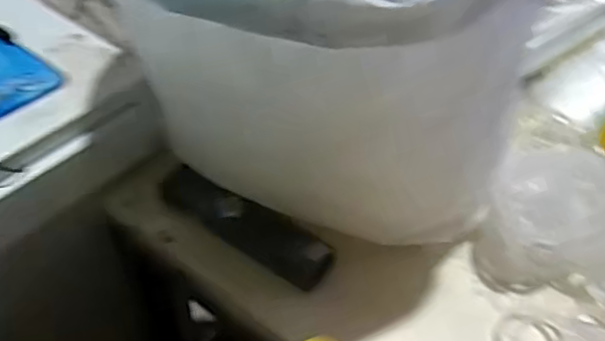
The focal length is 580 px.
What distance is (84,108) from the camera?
56.5 centimetres

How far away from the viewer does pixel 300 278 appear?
1.840 feet

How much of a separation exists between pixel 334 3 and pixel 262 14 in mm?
46

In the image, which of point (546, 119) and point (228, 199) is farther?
point (546, 119)

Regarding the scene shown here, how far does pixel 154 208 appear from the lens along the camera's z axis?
60.3cm

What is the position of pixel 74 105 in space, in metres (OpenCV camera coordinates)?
(-0.223, -0.063, 0.562)

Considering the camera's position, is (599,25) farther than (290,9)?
Yes

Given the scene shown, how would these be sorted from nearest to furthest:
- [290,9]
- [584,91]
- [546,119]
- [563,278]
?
[290,9], [563,278], [546,119], [584,91]

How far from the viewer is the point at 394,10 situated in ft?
1.069

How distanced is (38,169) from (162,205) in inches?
4.95

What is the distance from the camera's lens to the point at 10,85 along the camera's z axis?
22.60 inches

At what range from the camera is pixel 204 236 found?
0.593 m

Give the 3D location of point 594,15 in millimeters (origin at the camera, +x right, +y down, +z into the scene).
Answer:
(416, -221, 821)

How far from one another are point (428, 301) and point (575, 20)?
1.523 ft

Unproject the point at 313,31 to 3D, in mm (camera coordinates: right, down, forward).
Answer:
(7, -84, 347)

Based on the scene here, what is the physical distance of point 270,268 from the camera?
57.2 centimetres

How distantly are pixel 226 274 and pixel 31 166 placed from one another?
210 millimetres

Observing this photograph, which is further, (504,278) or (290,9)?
(504,278)

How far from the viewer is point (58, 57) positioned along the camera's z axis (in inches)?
24.25

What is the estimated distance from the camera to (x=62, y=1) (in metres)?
1.016

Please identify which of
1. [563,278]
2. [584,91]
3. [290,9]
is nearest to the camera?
[290,9]

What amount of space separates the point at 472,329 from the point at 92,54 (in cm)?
48.6

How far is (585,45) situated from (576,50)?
0.013m
